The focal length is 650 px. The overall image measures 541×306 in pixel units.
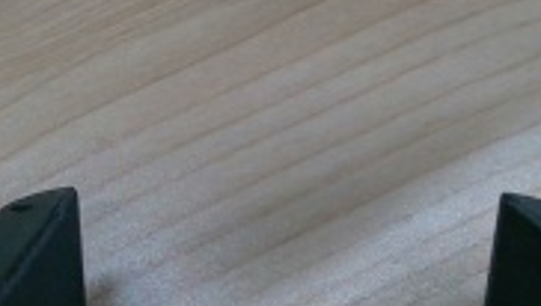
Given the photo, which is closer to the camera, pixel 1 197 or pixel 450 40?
pixel 1 197

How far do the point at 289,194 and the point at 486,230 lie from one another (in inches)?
1.39

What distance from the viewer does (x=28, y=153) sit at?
0.119 m

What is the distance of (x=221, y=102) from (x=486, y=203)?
0.174ft

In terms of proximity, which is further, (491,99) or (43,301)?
(491,99)

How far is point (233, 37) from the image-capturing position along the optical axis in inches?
5.43

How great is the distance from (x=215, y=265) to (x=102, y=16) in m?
0.063

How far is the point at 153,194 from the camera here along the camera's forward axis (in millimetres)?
116

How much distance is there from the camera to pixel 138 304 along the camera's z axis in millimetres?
105

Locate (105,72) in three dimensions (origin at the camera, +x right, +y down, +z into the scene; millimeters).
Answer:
(-34, -16, 131)

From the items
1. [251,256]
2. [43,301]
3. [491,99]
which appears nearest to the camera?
[43,301]

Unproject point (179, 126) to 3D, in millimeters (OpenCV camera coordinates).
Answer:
(-18, -5, 125)

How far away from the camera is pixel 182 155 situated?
121 mm

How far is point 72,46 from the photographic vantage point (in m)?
0.134

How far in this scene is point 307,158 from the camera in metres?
0.123

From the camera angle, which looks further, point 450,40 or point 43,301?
point 450,40

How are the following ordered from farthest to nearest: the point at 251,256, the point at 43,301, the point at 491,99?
the point at 491,99, the point at 251,256, the point at 43,301

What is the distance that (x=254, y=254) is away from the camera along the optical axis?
0.111 m

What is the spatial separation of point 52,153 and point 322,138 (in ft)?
0.169

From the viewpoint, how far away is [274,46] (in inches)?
5.41

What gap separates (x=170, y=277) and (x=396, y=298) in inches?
1.50

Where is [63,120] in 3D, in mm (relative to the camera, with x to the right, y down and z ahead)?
(-40, -6, 124)

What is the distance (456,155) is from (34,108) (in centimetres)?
8.2
